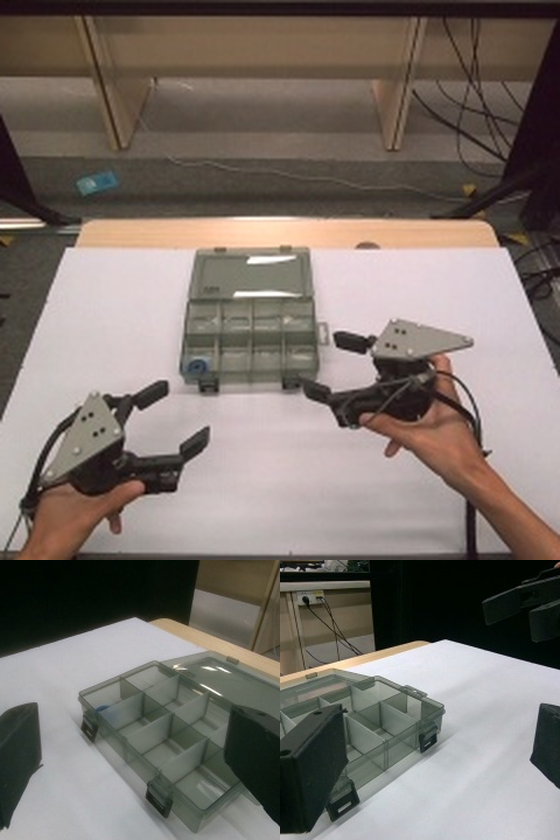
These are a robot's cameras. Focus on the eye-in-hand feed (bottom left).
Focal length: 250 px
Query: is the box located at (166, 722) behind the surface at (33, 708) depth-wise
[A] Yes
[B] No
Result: [A] Yes
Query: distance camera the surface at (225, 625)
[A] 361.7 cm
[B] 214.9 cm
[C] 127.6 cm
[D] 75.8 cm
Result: [B] 214.9 cm
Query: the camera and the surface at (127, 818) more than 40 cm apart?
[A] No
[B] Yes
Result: [A] No
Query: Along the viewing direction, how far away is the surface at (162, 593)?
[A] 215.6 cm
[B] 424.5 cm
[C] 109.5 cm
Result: [C] 109.5 cm
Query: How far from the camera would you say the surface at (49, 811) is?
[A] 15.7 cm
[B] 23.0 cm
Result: [B] 23.0 cm
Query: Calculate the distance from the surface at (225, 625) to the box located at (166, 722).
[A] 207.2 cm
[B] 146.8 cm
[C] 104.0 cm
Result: [A] 207.2 cm
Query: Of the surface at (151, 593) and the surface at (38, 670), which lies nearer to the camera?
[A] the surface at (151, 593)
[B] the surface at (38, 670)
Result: [B] the surface at (38, 670)
